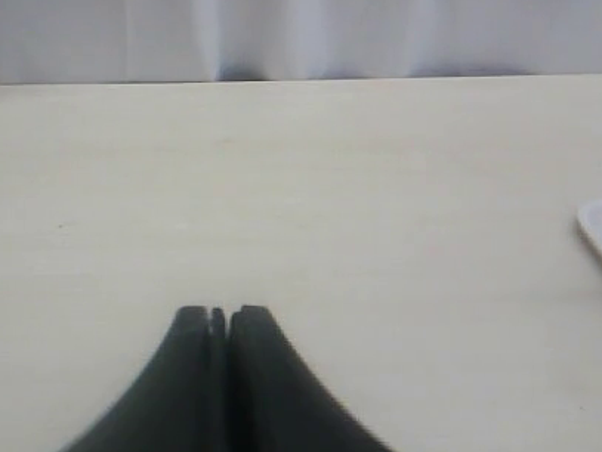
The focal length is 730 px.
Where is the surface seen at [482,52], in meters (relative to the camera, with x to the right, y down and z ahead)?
(0.174, -0.168, 0.719)

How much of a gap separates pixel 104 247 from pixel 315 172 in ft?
0.58

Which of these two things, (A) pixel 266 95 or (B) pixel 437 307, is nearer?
(B) pixel 437 307

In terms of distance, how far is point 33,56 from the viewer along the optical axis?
0.65 m

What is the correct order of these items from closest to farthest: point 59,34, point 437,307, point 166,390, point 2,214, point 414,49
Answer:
point 166,390, point 437,307, point 2,214, point 59,34, point 414,49

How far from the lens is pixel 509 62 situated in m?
0.73

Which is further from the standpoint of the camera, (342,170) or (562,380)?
(342,170)

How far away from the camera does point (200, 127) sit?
612 mm

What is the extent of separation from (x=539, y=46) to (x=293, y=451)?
2.343 feet

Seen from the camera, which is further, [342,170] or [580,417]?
[342,170]

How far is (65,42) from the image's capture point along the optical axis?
25.50 inches

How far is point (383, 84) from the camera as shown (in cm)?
70.0

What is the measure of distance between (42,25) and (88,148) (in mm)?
147

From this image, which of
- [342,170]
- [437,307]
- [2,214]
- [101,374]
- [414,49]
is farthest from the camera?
[414,49]

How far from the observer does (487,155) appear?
1.954 feet

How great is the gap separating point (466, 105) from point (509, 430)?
1.209 feet

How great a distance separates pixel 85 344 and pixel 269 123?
0.958 feet

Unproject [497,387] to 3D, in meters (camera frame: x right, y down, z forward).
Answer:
(0.101, 0.083, 0.393)

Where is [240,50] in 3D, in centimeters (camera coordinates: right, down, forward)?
(-5.7, -16.6, 68.1)

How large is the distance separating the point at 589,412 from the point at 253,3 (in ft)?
1.45

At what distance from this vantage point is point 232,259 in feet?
1.53

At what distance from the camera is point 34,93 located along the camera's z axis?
2.136 feet

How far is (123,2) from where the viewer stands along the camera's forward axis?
634mm
